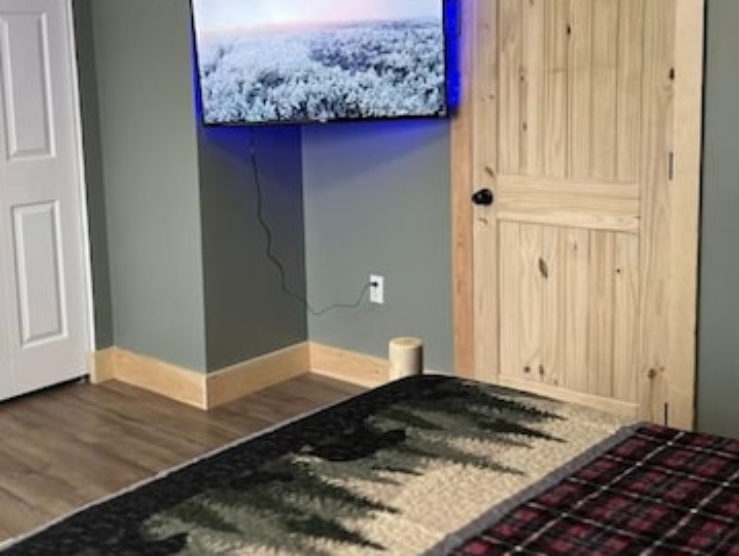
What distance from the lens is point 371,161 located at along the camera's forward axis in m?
4.19

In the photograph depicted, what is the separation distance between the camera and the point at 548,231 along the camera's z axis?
374cm

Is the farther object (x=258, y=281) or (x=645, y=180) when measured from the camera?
(x=258, y=281)

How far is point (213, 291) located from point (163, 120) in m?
0.76

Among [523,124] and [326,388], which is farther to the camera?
[326,388]

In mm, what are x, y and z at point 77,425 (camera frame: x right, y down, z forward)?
(-1200, 601, 4003)

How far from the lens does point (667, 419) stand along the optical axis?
355 cm

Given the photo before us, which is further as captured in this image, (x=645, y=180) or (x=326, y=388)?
(x=326, y=388)

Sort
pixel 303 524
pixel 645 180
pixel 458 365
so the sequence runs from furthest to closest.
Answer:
pixel 458 365
pixel 645 180
pixel 303 524

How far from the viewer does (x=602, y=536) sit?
1.80 meters

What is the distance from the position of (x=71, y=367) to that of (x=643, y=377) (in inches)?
98.7

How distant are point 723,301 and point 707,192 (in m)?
0.37

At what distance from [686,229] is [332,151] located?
1620mm

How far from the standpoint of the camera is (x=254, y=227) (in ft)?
14.0

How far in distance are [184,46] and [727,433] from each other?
2.53 meters

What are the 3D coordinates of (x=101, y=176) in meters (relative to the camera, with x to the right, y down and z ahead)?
(-1.23, -0.47, 4.39)

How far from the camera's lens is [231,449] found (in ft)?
7.24

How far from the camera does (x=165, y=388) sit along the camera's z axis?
4.32 m

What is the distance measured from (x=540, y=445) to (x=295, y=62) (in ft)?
6.70

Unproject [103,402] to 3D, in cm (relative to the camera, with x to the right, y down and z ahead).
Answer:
(-116, 54, 426)

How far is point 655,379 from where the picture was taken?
11.7 feet

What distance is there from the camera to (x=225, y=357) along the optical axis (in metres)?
4.22

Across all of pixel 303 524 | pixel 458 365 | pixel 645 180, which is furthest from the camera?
pixel 458 365
